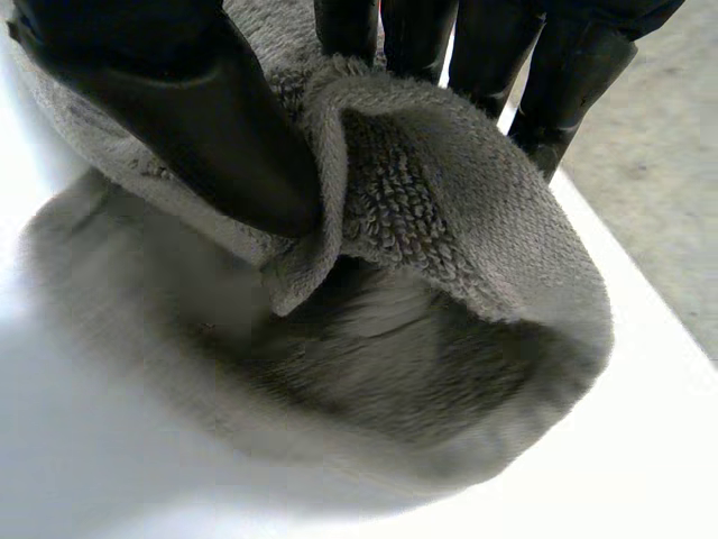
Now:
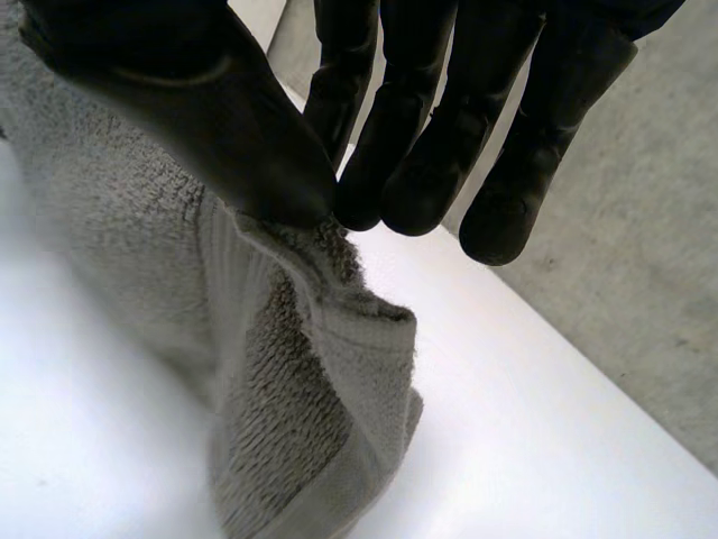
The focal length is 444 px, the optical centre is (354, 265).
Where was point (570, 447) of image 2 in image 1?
[639, 369]
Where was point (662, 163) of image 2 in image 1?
out of view
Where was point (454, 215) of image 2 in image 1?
hidden
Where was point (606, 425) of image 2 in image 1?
[673, 358]
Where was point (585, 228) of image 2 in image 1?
[700, 131]
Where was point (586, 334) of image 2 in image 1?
[660, 260]
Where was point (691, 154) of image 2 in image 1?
out of view
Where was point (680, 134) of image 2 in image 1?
out of view
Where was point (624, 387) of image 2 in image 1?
[689, 327]
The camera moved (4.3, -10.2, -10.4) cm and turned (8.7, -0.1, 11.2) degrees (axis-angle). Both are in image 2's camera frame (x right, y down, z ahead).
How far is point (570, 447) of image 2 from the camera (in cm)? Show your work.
Same point in image 1: (639, 369)
Lens distortion: small
With the camera's turn undone = (639, 369) rotated by (-8.7, 0.1, -11.2) degrees = (673, 382)
Disparity in x = 673 − 570 = 103 px
Pixels from centre = 673 − 354 = 319 px
Depth = (focal length × move right − pixels from centre × move ahead) ÷ disparity = (444 × 4.3 − 319 × (-10.4)) ÷ 103 = (1909.2 − (-3317.6)) ÷ 103 = 5226.8 ÷ 103 = 50.7 cm
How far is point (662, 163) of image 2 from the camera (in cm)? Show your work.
Same point in image 1: out of view, so can't triangulate
Estimated depth ≈ 58.6 cm
